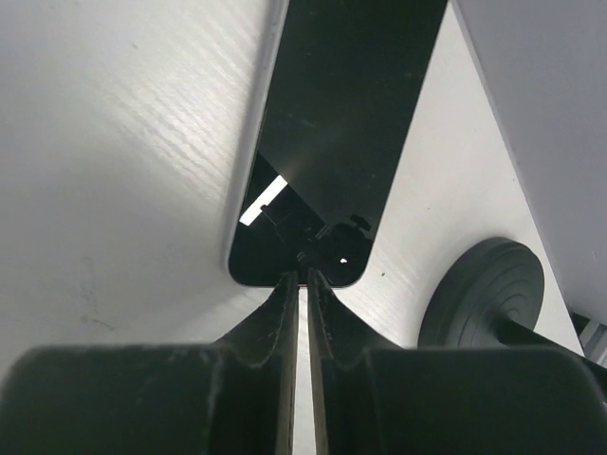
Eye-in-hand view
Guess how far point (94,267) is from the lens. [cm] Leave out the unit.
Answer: 12
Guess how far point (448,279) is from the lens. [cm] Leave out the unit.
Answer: 22
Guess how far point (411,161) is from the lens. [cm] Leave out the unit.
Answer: 18
